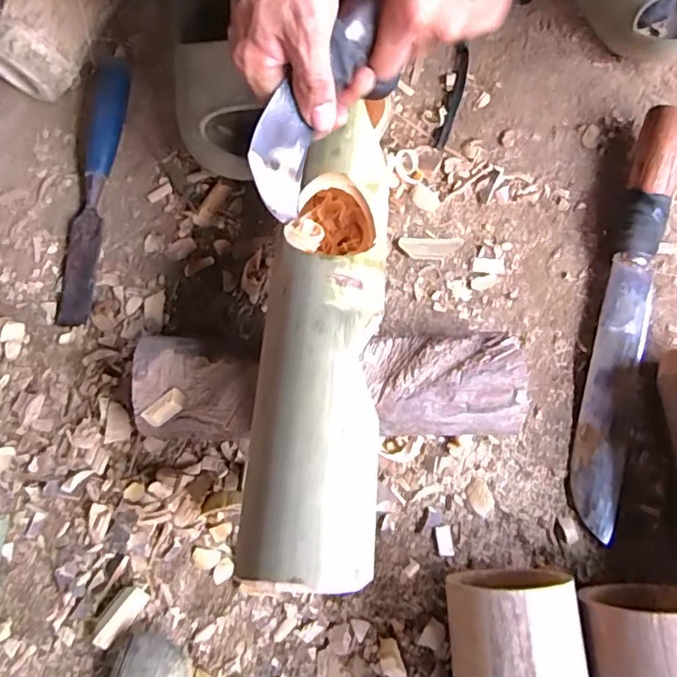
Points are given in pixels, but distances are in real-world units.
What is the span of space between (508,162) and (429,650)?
0.388m

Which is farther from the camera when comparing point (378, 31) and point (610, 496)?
point (610, 496)

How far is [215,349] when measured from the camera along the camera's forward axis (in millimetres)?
402

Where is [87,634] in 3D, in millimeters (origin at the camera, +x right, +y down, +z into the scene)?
(-175, 205, 416)

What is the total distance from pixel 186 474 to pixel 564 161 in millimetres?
405

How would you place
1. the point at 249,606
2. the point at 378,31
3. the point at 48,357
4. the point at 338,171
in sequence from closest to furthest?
the point at 378,31 → the point at 338,171 → the point at 249,606 → the point at 48,357

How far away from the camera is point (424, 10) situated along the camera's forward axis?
0.982 ft

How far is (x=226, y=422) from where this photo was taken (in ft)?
1.326

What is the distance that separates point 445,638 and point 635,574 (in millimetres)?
146

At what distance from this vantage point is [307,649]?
0.410 meters

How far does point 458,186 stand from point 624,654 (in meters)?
0.351

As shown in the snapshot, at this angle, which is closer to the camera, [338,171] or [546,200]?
[338,171]

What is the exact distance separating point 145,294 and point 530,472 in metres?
0.333

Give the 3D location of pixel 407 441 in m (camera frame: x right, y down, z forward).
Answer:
(0.052, 0.076, 0.428)

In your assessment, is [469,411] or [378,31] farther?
[469,411]

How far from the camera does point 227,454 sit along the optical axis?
17.28 inches

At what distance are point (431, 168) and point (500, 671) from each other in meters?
0.371

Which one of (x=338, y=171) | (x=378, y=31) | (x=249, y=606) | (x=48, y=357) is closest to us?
(x=378, y=31)

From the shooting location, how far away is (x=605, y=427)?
43.2cm

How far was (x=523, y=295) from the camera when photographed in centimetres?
46.2

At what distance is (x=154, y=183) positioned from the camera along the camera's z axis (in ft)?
1.606

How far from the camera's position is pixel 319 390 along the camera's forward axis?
314 millimetres

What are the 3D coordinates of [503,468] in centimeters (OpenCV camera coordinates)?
(12.5, 9.8, 43.4)
